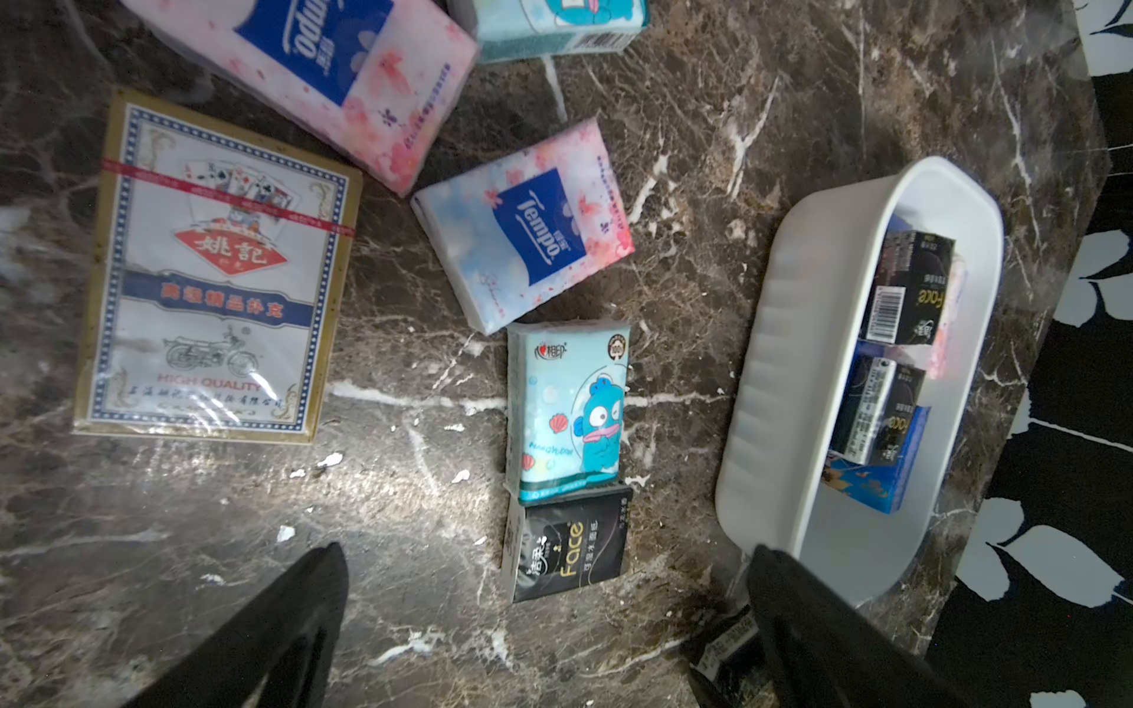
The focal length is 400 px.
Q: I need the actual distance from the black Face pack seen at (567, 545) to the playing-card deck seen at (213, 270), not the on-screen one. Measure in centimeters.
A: 17.0 cm
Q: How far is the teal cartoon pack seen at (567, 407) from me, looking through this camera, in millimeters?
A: 167 mm
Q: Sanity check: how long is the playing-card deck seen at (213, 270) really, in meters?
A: 0.086 m
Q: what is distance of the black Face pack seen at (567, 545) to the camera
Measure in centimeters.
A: 19.1 cm
